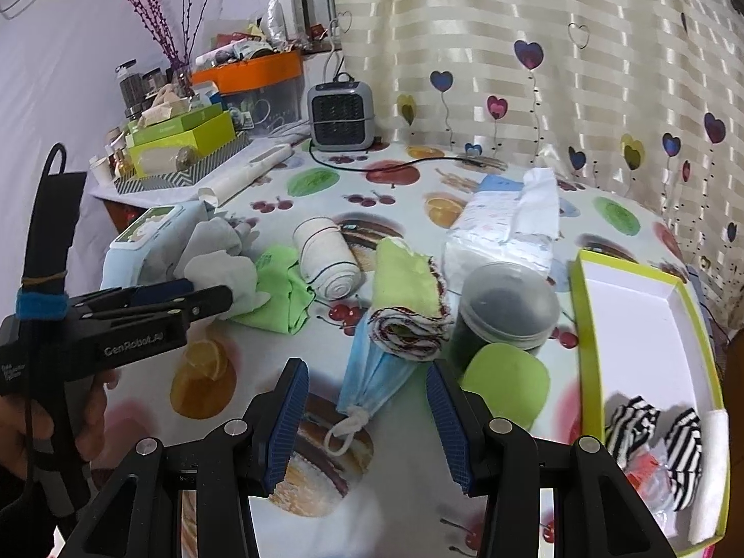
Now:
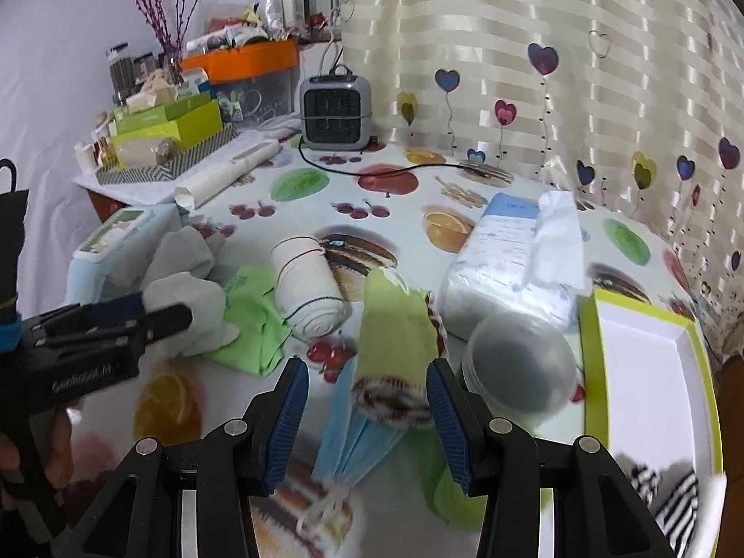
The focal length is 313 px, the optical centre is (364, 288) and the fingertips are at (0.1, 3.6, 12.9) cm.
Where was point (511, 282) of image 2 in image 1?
[497, 238]
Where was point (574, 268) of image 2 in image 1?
[550, 223]
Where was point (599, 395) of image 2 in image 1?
[590, 340]
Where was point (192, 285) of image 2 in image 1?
[227, 260]
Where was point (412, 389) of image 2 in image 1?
[418, 318]
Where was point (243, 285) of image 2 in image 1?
[269, 262]
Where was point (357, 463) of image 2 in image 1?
[375, 391]
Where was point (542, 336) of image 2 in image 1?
[526, 280]
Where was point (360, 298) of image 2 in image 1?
[372, 268]
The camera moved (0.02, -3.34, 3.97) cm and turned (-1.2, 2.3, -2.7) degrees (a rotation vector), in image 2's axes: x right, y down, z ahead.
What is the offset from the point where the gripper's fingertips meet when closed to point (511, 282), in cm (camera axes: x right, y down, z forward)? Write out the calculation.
Match in image 1: (497, 238)
Lens distortion: too large to triangulate
Depth by eye ≈ 18.2 cm
Right of the camera ≈ 9.3 cm
Down from the camera ≈ -0.4 cm
Offset = (right, down, depth) - fingertips = (9.3, -0.4, 18.2) - (0.1, 3.6, 12.9) = (9.2, -4.0, 5.3) cm
Is that point where the fingertips would close? no
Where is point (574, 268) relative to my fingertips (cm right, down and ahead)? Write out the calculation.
Match in image 1: (550, 223)
Lens distortion: too large to triangulate
Depth by eye ≈ 16.4 cm
Right of the camera ≈ 13.2 cm
Down from the camera ≈ -1.3 cm
Offset = (right, down, depth) - fingertips = (13.2, -1.3, 16.4) - (0.1, 3.6, 12.9) = (13.1, -4.9, 3.5) cm
Is that point where the fingertips would close? no
